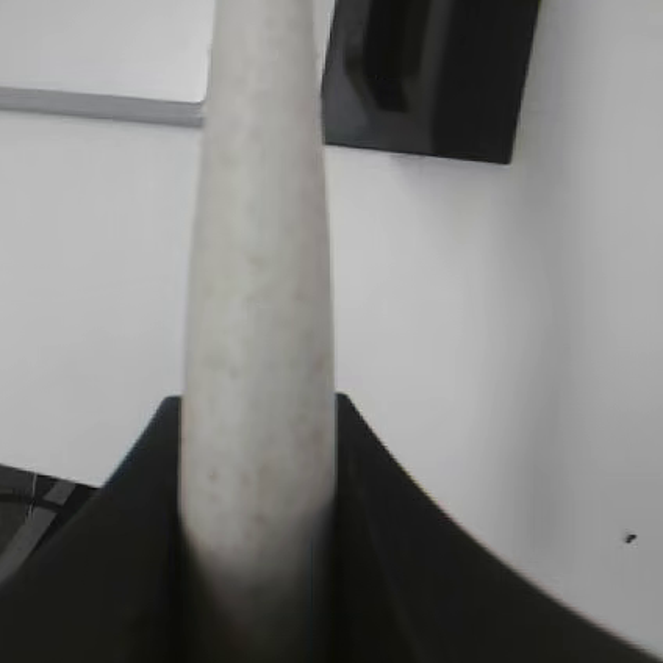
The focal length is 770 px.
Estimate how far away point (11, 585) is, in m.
0.072
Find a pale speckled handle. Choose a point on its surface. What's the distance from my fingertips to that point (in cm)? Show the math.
Where the fingertips would meet: pixel (258, 457), depth ≈ 12.1 cm
Pale speckled handle: pixel (257, 462), depth ≈ 8.5 cm
Forward = object depth − fingertip depth = 8.5 − 12.1 = -3.6 cm
Right of the fingertips ≈ 0.0 cm
Down from the fingertips ≈ -0.7 cm
Straight-line distance = √(forward² + right² + down²) = √((-3.6)² + 0.0² + (-0.7)²) = 3.7 cm
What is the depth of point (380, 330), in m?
0.310
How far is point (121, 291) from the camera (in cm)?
33.7
